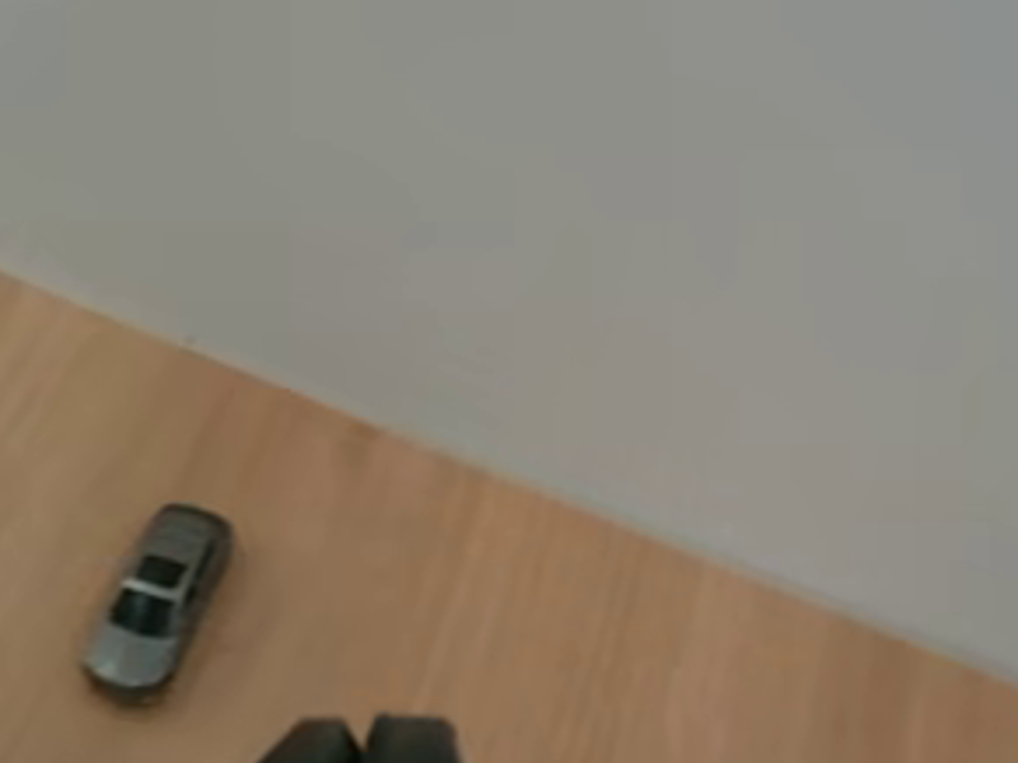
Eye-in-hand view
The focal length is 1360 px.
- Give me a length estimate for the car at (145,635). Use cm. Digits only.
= 6.3
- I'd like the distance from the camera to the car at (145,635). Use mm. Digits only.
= 404
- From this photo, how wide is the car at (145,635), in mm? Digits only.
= 26
